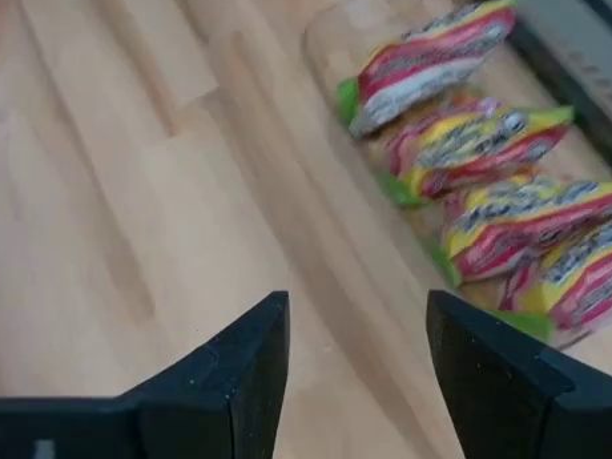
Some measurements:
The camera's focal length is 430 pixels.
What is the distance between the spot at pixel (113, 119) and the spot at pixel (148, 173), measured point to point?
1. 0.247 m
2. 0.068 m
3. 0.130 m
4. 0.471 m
2

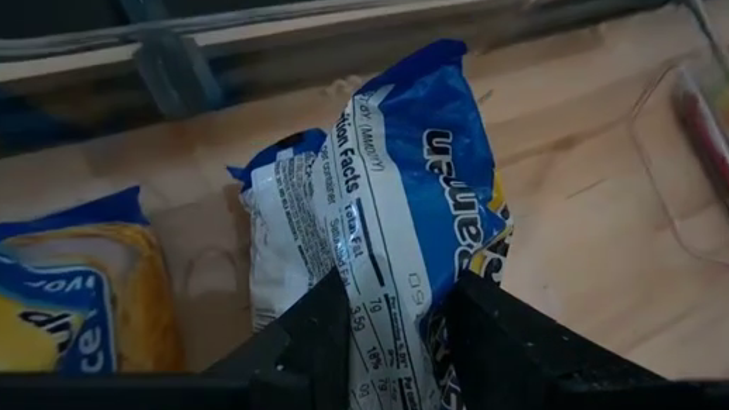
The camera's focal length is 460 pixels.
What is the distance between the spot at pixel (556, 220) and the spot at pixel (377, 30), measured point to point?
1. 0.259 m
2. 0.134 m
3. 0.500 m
2

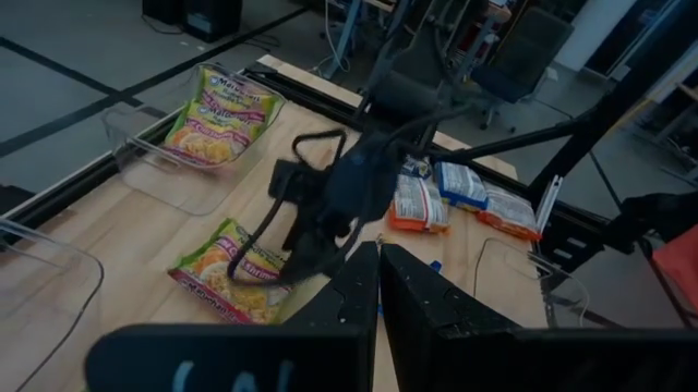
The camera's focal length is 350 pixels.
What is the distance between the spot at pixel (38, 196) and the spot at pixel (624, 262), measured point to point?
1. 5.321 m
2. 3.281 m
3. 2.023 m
2

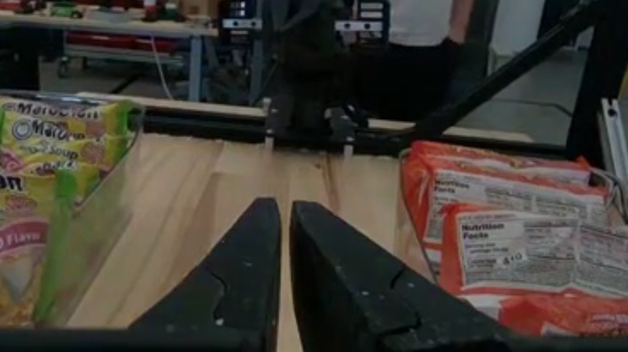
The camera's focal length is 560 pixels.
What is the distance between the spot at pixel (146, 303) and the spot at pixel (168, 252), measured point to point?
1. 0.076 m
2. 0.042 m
1

